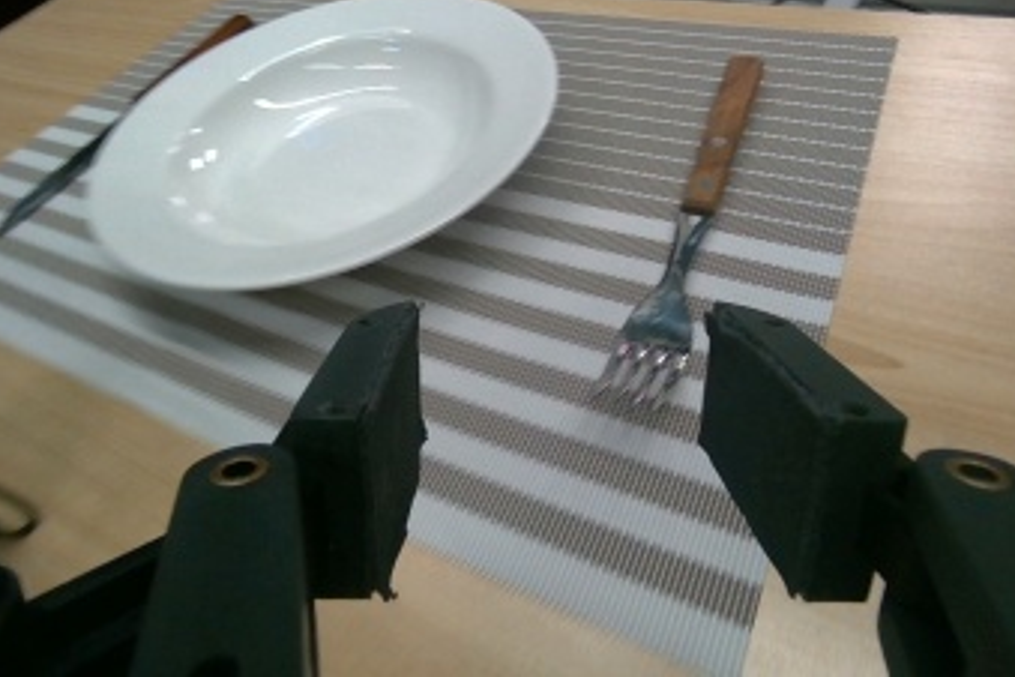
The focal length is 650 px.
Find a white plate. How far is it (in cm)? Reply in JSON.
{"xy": [324, 139], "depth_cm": 32.5}
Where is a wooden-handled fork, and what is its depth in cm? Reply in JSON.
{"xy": [696, 205], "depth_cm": 25.3}
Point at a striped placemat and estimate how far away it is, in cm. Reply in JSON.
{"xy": [800, 94], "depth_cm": 29.2}
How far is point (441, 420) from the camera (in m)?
0.218
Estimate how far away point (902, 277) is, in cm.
22.3
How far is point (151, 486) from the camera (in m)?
0.222
